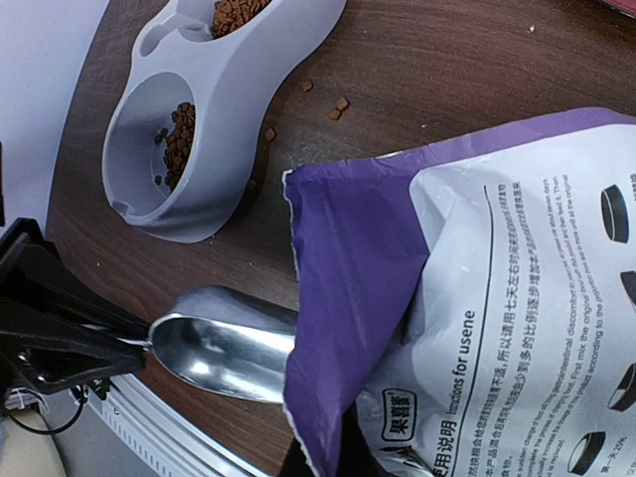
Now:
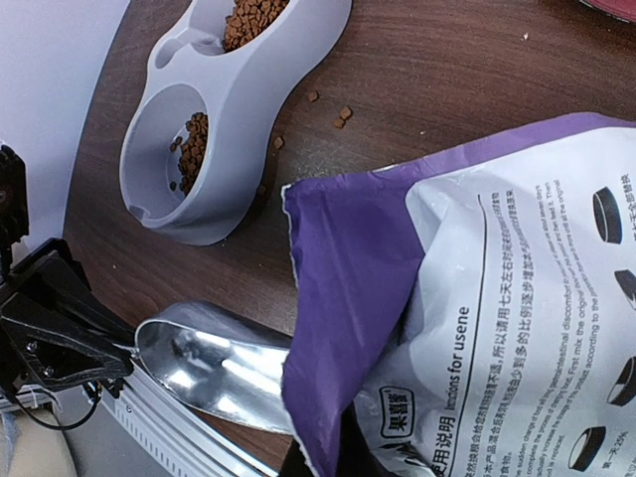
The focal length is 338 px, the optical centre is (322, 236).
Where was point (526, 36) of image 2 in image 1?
[532, 28]
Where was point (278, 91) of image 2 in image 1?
[270, 80]
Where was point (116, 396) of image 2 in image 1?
[103, 397]
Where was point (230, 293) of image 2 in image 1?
hidden
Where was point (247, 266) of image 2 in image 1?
[237, 265]
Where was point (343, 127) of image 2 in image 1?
[339, 119]
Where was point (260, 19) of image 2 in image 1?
[252, 4]
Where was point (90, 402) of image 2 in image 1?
[77, 404]
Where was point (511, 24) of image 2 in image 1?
[516, 15]
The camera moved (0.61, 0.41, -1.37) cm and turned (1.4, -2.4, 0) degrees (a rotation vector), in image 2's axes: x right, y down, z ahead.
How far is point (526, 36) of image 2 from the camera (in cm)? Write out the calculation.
In image 1: (532, 28)
Lens distortion: too large to triangulate
Estimated depth ≈ 18.5 cm
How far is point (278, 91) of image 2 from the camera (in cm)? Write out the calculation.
In image 1: (270, 80)
Lens distortion: too large to triangulate
Estimated depth ≈ 25.6 cm
